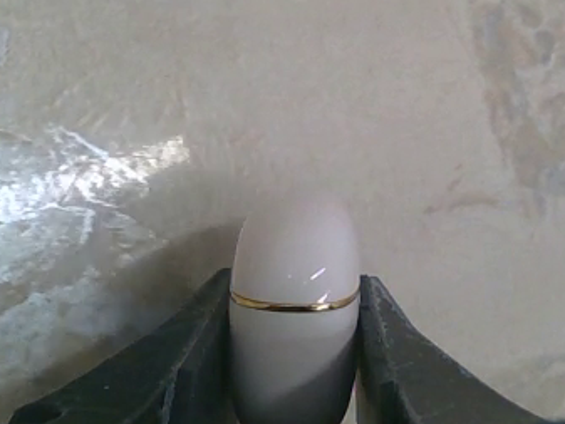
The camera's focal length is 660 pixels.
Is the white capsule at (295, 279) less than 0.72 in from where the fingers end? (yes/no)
No.

